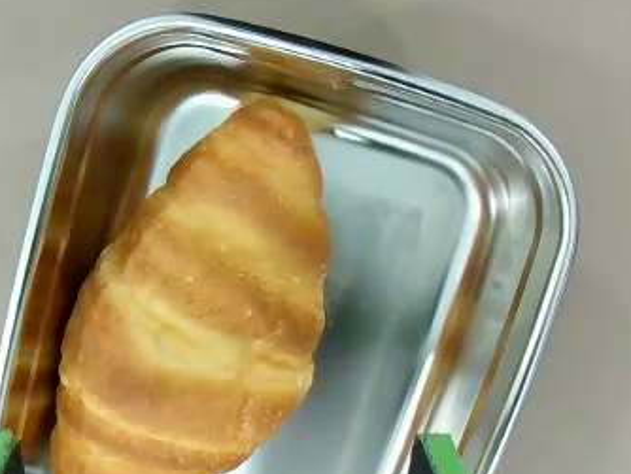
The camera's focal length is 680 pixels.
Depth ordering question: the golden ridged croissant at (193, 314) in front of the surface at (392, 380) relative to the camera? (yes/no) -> Yes.
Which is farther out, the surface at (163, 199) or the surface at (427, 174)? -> The surface at (427, 174).
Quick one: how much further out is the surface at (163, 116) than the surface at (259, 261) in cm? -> ~2.7 centimetres.
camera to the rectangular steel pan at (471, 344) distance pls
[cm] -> ~19.2 centimetres.
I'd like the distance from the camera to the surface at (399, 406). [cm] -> ~21.4 centimetres.
